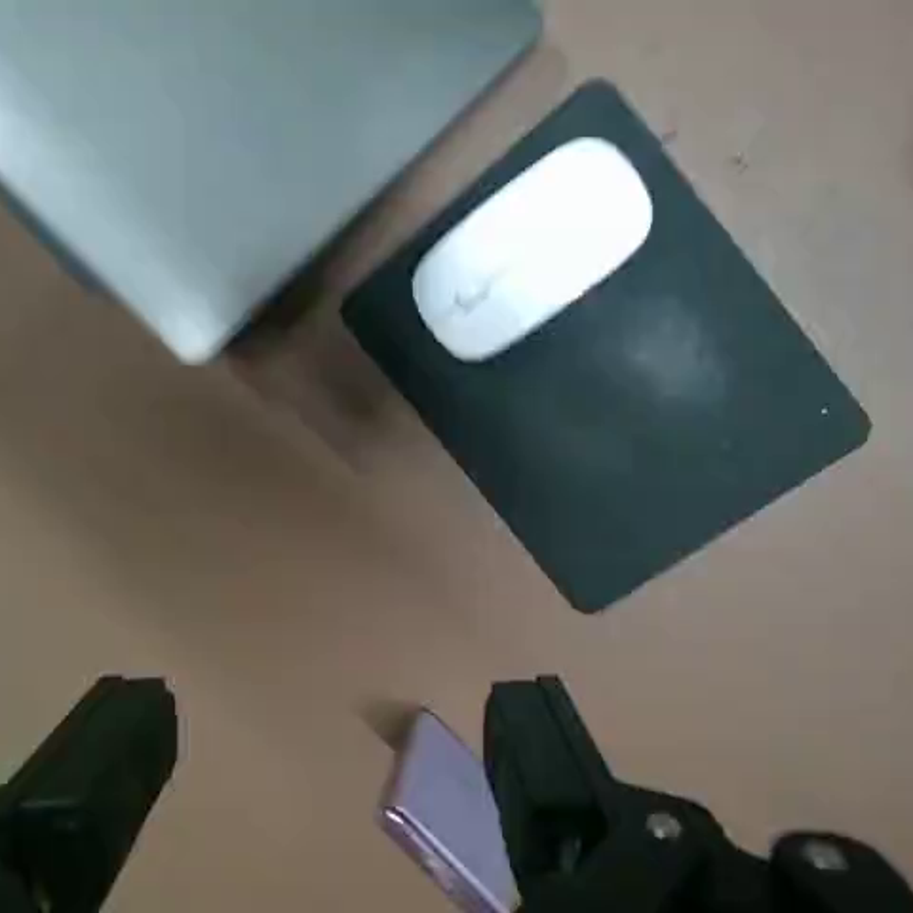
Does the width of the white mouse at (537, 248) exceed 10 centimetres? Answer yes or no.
No
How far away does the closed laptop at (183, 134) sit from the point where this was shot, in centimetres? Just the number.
29.8
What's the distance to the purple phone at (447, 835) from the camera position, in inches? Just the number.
13.5
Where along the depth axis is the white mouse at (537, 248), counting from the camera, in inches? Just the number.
12.8
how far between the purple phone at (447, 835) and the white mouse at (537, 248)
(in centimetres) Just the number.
27.3
